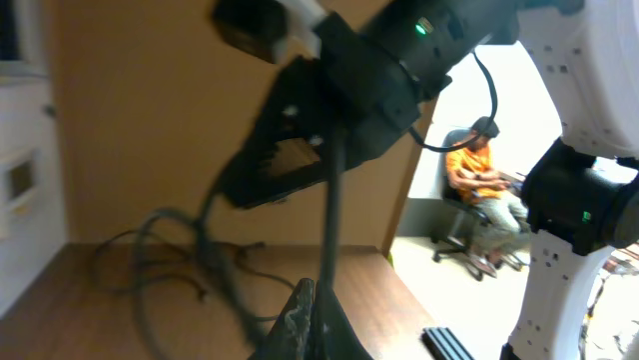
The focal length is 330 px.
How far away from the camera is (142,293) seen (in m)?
0.634

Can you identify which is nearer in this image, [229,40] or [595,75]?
[229,40]

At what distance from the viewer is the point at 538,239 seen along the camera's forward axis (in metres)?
0.361

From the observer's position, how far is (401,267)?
260.6 centimetres

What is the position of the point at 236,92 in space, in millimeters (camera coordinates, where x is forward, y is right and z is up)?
(723, -187, 196)

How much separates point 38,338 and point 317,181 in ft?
1.993

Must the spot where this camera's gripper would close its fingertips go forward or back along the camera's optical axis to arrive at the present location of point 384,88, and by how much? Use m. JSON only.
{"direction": "forward", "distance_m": 0.056}

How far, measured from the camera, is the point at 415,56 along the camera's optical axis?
171mm

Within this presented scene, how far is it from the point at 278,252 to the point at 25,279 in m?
0.511

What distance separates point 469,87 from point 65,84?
9.108ft

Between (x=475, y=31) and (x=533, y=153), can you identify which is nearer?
(x=475, y=31)

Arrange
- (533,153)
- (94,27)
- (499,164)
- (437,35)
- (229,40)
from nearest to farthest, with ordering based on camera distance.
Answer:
(437,35)
(229,40)
(94,27)
(499,164)
(533,153)

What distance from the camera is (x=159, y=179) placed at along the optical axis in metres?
0.759

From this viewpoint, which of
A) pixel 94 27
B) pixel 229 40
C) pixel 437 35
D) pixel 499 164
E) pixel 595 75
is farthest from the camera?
pixel 499 164

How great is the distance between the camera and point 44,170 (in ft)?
2.063

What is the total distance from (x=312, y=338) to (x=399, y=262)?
2.786m

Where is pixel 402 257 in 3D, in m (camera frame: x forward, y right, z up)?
(2.770, 0.708, -0.656)

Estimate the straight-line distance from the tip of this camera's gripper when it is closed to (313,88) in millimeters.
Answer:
110

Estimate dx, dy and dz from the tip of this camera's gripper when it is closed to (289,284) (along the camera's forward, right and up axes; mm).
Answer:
(650, -70, -205)

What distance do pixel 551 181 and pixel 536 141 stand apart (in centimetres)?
325.1

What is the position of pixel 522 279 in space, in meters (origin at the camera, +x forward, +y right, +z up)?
(2.727, 1.720, -0.838)

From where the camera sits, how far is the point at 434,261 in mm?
2787

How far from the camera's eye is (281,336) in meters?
0.062

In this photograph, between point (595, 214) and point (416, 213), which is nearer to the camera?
point (595, 214)

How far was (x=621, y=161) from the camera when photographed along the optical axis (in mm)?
299

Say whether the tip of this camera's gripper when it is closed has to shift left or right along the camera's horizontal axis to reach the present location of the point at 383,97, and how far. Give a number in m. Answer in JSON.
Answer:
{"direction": "right", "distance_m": 0.030}

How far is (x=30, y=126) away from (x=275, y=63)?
61.0cm
